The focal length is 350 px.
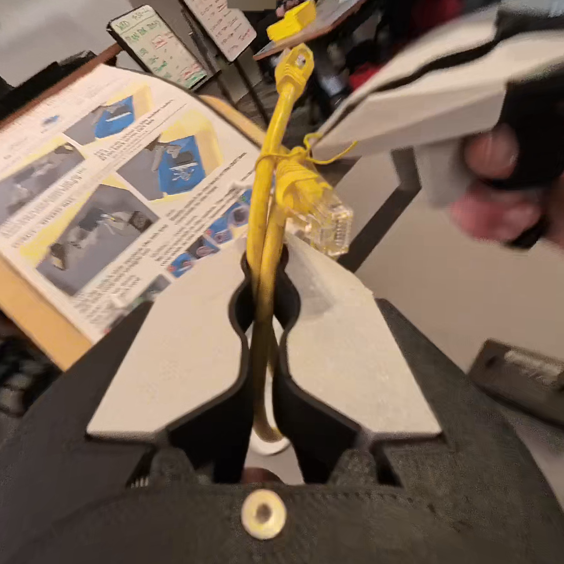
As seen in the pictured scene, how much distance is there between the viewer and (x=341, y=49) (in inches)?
109.61

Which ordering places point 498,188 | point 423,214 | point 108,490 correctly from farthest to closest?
point 423,214
point 498,188
point 108,490

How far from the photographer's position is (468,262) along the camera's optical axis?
465mm

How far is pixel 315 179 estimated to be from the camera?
0.310 ft

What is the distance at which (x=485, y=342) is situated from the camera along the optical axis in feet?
1.198

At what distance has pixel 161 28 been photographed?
1.319 m

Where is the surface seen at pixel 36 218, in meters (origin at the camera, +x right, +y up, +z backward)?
(-0.265, 0.069, -0.368)

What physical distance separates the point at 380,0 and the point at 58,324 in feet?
9.070

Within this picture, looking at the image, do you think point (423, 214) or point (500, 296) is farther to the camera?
point (423, 214)

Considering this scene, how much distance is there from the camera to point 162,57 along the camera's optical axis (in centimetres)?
129.7

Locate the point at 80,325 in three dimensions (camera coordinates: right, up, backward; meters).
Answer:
(-0.201, -0.042, -0.345)

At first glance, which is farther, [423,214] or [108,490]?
[423,214]

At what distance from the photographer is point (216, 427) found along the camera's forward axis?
6.9cm

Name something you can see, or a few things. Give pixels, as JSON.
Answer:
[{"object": "bundled yellow ethernet cord", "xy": [269, 212]}]

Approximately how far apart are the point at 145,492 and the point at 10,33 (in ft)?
15.709

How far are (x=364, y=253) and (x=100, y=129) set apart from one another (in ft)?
1.345

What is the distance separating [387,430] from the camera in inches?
2.58
